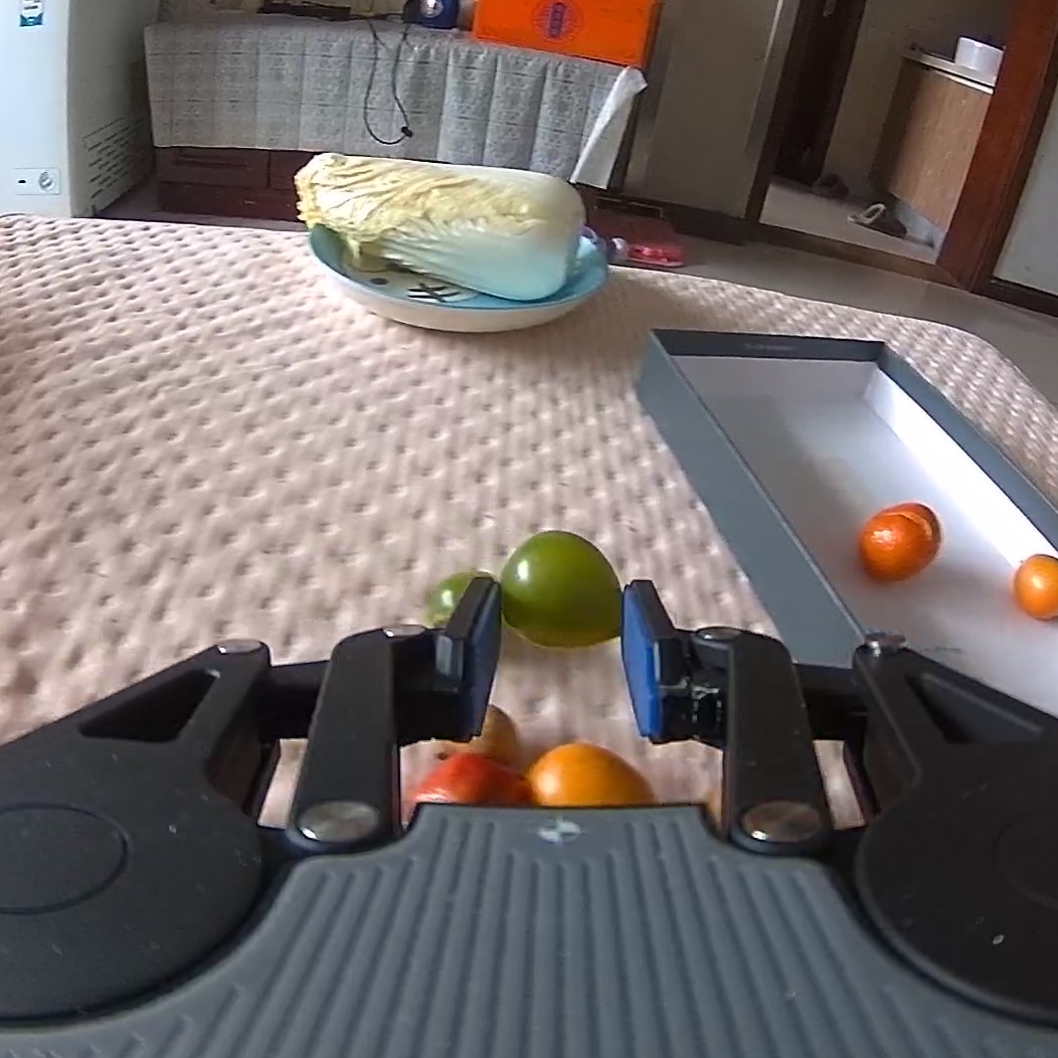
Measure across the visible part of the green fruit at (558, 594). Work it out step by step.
Actual size ≈ 2.5 cm
Edge pixels: (558, 531), (558, 648)
Size in the image = 648 − 531 = 117 px
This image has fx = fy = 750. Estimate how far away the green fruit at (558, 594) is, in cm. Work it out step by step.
Distance from the camera = focal length × actual size ÷ size in the image = 750 × 2.5 ÷ 117 = 16.0 cm
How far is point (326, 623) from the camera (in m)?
0.257
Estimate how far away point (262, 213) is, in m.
1.752
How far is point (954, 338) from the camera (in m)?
0.626
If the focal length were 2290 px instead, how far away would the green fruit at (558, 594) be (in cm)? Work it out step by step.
Distance from the camera = focal length × actual size ÷ size in the image = 2290 × 2.5 ÷ 117 = 48.9 cm
